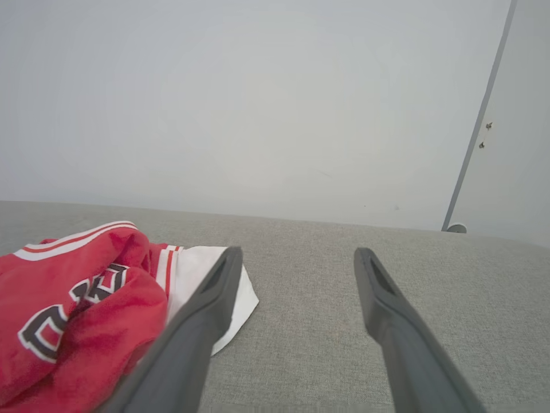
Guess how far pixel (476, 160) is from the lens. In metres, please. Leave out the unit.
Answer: 0.546
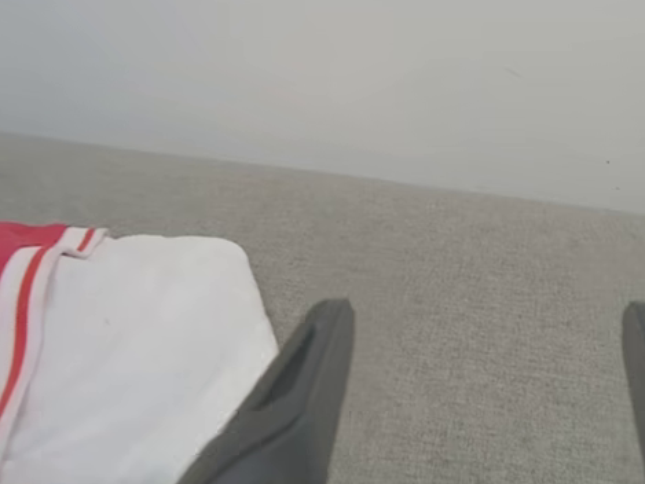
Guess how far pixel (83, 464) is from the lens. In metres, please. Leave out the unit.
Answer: 0.221
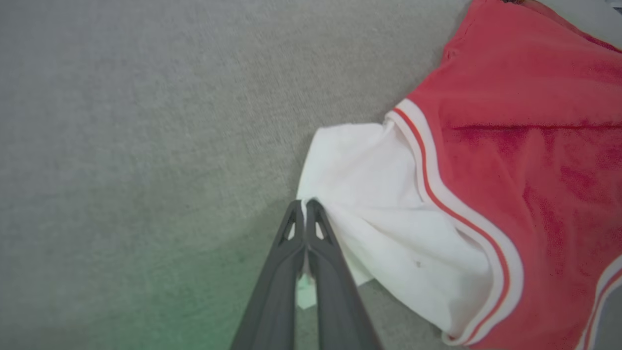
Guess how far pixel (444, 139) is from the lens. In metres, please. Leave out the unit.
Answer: 0.145
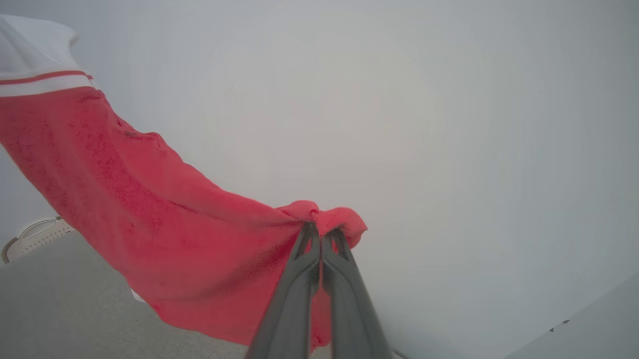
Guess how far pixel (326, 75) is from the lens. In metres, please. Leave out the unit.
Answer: 0.416
